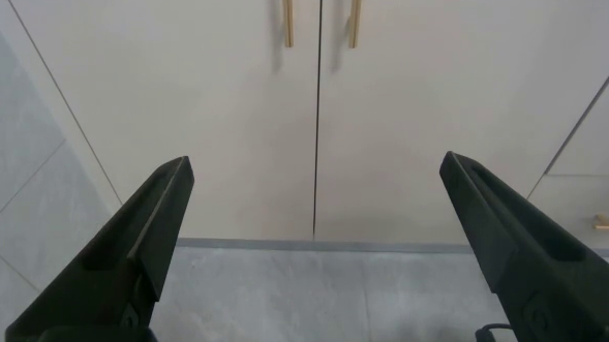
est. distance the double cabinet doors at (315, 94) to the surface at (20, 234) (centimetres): 47.5
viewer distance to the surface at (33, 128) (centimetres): 49.1
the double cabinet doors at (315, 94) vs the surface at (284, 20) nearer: surface at (284, 20)
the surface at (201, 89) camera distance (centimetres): 48.8
